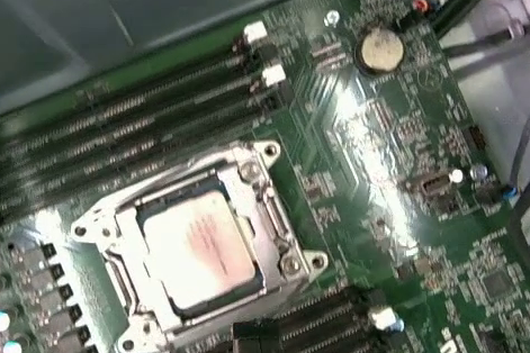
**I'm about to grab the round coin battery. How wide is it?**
2.0 centimetres.

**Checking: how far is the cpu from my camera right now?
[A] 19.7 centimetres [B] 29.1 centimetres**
A

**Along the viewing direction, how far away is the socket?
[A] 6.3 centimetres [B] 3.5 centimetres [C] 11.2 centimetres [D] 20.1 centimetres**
D

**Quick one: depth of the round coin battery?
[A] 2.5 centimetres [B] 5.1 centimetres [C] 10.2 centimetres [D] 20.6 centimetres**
D

